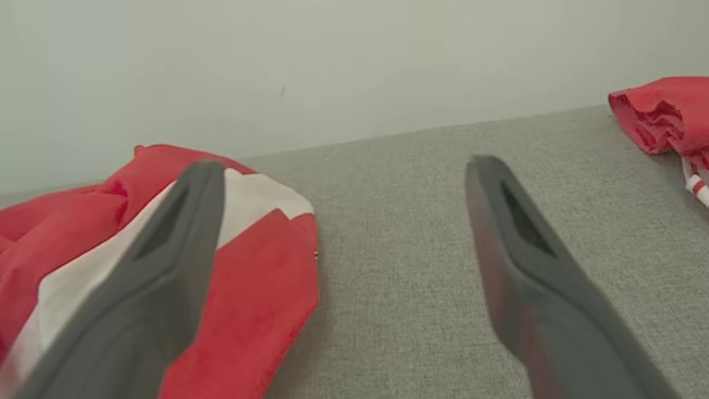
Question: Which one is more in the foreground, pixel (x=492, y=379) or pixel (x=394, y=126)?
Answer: Pixel (x=492, y=379).

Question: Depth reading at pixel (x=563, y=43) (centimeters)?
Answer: ~60.7 centimetres.

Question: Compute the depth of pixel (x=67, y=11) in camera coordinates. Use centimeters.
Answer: ~62.2 centimetres.

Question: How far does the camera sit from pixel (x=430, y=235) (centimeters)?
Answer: ~34.9 centimetres.

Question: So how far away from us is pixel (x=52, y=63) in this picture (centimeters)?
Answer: ~65.0 centimetres.

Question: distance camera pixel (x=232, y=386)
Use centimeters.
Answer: ~23.1 centimetres.

